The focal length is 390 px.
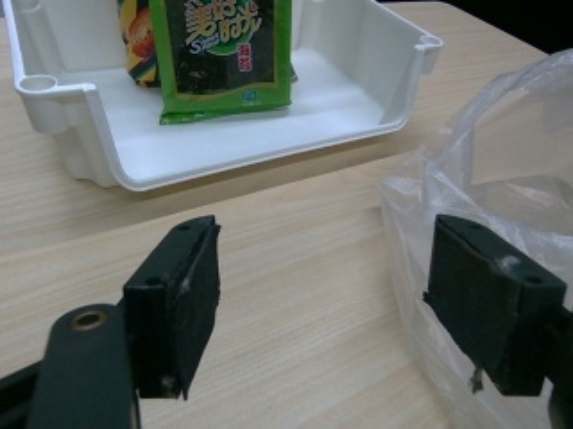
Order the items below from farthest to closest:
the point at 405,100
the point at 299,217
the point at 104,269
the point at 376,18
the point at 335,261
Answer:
1. the point at 376,18
2. the point at 405,100
3. the point at 299,217
4. the point at 335,261
5. the point at 104,269

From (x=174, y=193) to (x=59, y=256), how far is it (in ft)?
0.257

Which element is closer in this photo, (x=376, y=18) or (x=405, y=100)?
(x=405, y=100)

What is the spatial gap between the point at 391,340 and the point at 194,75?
0.236 m

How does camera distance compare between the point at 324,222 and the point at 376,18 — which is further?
the point at 376,18

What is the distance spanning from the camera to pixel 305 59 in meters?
0.432

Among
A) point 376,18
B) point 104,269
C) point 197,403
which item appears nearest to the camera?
point 197,403

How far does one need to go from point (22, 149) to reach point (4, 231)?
79 mm

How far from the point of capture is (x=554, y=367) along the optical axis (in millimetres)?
68

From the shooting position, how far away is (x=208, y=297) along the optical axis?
0.090m

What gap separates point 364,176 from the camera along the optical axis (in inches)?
12.02

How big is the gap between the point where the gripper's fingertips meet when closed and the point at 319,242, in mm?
139

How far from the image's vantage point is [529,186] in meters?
0.306

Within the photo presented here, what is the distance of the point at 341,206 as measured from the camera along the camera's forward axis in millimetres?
278

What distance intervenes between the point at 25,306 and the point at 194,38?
8.18 inches

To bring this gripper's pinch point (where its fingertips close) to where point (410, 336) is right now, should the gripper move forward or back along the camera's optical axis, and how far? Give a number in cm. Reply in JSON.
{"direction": "forward", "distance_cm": 9.2}

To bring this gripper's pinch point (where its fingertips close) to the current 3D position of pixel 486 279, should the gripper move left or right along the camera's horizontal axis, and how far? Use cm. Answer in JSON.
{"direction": "right", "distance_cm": 2.8}

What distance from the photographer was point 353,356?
7.85 inches

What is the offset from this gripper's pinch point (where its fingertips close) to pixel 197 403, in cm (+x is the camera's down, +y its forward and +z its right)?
(7.7, 6.2, -5.2)

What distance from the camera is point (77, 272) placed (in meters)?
0.214

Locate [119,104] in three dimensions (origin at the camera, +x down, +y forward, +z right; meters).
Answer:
(-0.093, 0.329, -0.140)

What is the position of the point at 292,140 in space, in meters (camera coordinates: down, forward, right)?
(-0.062, 0.323, 0.005)

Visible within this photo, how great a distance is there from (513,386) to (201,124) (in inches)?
11.61

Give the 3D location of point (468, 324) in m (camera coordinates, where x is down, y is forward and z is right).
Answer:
(0.024, 0.083, 0.040)

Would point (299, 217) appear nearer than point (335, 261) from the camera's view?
No

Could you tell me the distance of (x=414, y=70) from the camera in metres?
0.299

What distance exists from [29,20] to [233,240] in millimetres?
244
